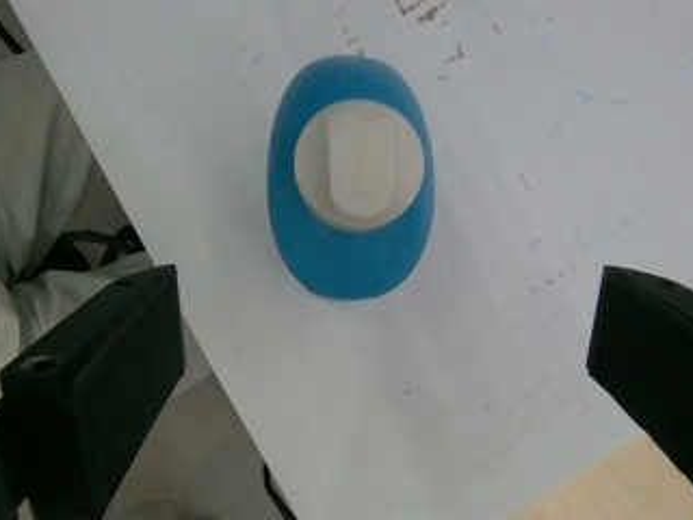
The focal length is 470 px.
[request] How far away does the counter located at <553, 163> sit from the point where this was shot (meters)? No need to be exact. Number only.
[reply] 0.32
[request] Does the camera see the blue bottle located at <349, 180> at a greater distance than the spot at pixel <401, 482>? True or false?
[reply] false
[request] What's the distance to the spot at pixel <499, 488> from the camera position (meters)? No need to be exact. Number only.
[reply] 0.30
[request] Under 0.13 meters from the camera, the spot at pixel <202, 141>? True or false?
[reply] false
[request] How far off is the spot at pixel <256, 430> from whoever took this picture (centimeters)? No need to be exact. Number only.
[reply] 30
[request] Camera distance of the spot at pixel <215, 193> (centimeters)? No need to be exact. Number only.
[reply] 30
